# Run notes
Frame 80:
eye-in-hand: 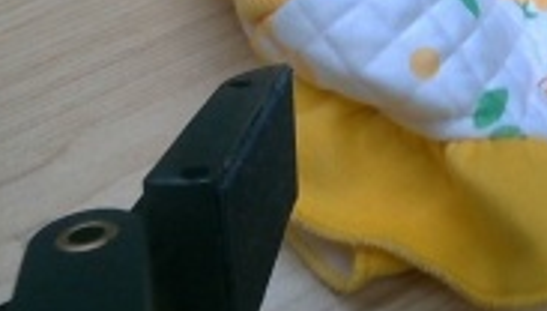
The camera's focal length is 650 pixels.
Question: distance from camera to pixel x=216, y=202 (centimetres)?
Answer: 7.2 cm

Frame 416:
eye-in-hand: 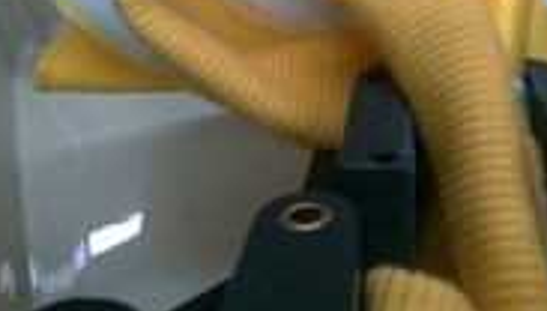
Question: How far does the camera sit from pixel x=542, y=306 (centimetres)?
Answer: 7.5 cm

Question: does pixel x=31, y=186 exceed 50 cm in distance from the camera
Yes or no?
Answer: No

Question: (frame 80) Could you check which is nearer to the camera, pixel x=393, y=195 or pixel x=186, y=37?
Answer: Pixel x=393, y=195

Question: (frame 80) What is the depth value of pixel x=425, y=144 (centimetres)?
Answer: 14.6 cm

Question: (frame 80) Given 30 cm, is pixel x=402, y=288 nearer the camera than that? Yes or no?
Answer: Yes

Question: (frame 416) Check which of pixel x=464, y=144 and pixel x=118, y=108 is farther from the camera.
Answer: Pixel x=118, y=108

